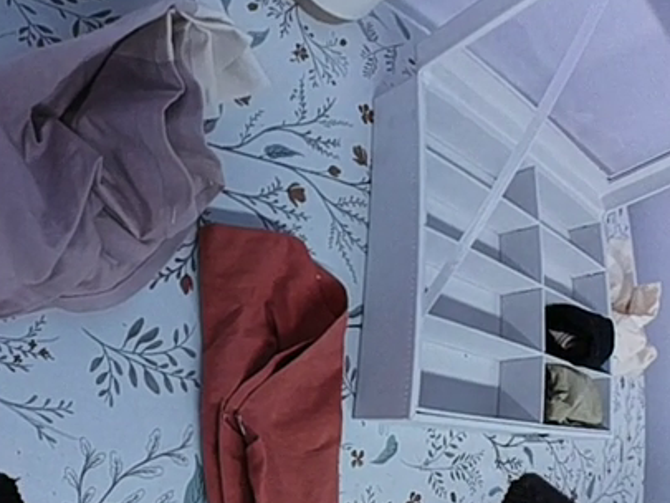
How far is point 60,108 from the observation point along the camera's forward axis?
0.25 m

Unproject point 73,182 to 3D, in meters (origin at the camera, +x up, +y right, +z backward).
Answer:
(0.030, -0.113, -0.225)

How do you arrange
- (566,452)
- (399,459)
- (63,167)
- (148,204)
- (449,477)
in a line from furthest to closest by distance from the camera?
(566,452) > (449,477) > (399,459) > (148,204) > (63,167)

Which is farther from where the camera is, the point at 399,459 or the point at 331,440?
the point at 399,459

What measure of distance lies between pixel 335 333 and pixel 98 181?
0.16m

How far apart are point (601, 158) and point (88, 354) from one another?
0.81 metres

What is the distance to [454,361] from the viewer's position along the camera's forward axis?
16.92 inches

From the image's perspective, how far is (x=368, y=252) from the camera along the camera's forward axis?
392 millimetres

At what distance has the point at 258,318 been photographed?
0.30 meters

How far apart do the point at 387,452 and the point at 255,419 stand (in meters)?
0.12

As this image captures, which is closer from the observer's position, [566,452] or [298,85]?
[298,85]

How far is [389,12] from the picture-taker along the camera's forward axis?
0.49 meters

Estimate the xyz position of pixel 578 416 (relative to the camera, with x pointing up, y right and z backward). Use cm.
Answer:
(-15.3, 23.0, -48.3)

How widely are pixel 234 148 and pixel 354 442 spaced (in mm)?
202

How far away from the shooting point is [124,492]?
0.25 metres

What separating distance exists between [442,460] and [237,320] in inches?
8.58

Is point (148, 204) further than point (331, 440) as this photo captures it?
No

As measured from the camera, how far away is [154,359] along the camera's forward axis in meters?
0.27

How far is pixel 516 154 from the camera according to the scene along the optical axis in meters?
0.32

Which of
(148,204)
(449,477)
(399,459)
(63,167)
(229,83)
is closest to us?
(63,167)

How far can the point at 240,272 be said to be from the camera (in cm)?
29.5

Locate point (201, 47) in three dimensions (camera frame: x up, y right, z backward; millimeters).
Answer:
(105, -68, -271)

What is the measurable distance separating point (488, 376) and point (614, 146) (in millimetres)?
513
